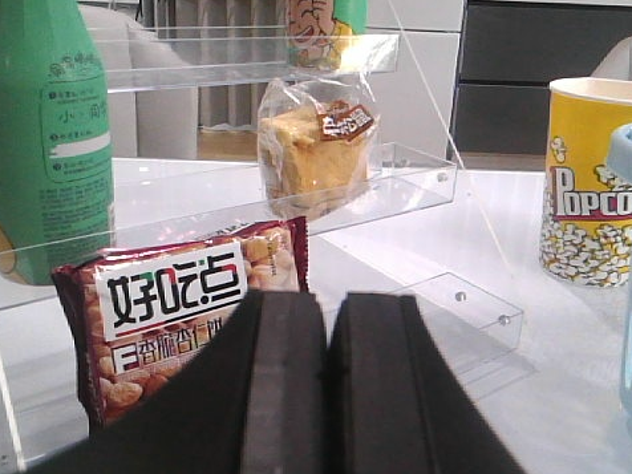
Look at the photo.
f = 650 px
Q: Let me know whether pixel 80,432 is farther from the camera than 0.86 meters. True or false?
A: false
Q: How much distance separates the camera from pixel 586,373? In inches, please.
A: 19
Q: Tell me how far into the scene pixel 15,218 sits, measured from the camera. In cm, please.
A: 35
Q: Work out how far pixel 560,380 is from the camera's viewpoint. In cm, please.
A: 47
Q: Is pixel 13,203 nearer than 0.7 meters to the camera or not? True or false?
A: true
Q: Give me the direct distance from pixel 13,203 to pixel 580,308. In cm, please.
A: 46
